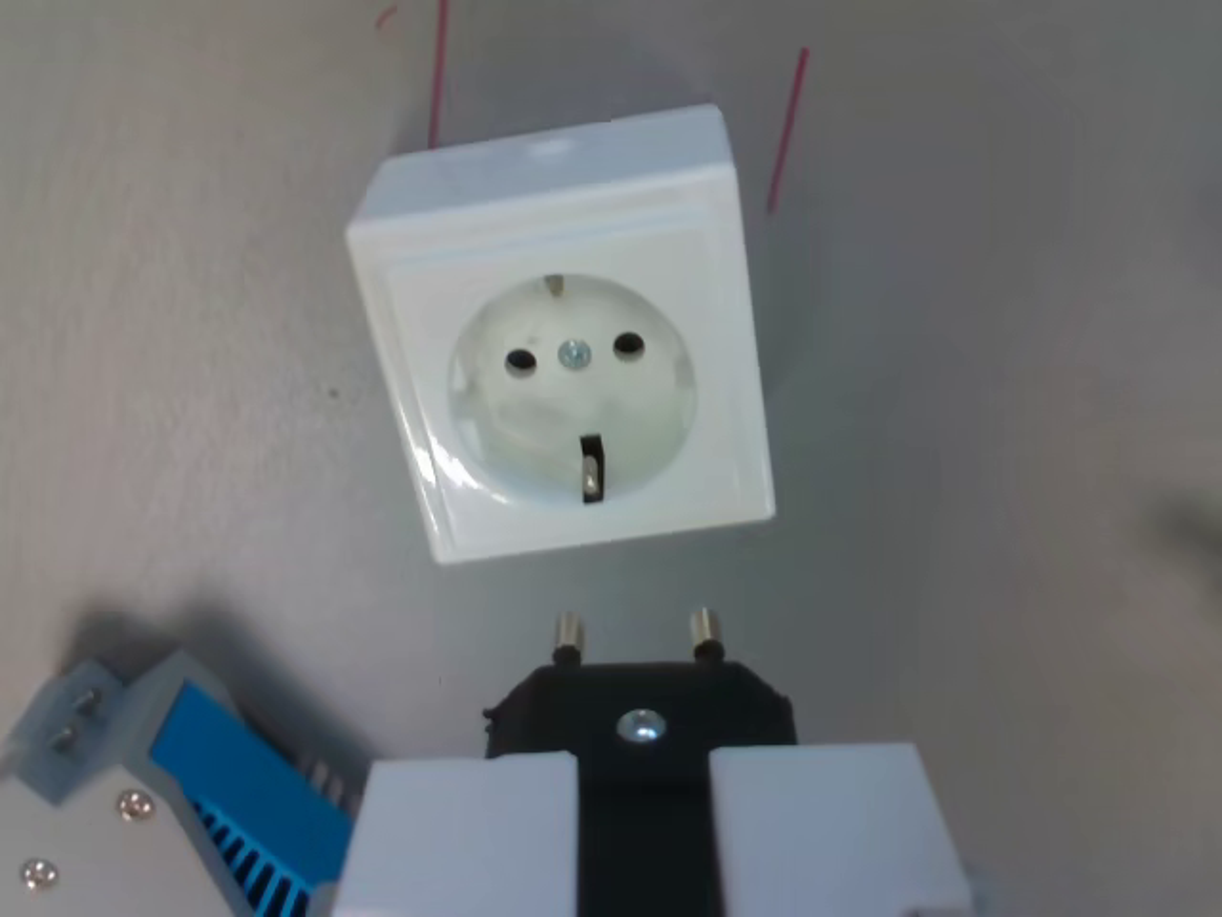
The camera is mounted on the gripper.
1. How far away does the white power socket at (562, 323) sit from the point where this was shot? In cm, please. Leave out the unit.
19.6
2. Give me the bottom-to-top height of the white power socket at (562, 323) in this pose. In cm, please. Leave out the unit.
5.2
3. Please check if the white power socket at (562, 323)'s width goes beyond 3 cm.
Yes.
